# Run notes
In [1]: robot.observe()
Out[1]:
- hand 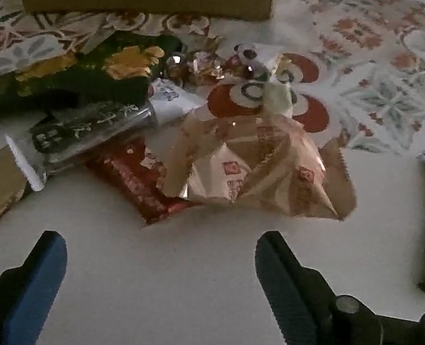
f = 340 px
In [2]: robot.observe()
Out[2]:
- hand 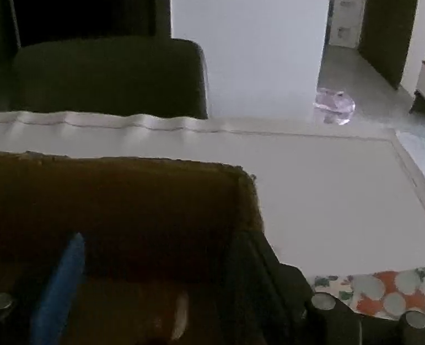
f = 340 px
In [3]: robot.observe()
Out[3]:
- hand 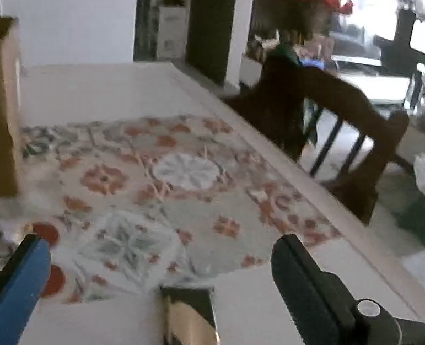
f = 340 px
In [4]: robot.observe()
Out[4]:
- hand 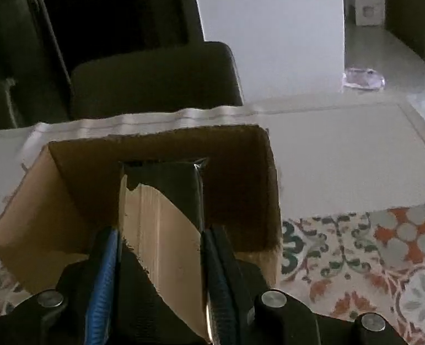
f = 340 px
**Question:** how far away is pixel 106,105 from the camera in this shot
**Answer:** 69.8 cm.

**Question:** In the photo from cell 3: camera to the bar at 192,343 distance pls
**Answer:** 18.8 cm.

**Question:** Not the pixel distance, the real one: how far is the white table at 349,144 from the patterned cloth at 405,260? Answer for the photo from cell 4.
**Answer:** 22.4 cm.

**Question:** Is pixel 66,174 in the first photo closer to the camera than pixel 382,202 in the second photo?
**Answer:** Yes.

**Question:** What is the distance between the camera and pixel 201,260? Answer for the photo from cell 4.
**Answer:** 10.9 cm.

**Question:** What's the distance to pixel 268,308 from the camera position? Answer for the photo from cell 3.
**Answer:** 23.5 cm.

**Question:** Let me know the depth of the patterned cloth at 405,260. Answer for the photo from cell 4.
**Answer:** 34.1 cm.

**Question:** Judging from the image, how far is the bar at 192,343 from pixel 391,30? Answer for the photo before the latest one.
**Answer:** 382.6 cm.

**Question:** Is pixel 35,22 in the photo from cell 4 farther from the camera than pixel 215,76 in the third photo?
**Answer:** No.

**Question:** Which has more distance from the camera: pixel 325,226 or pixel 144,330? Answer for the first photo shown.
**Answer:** Pixel 325,226.

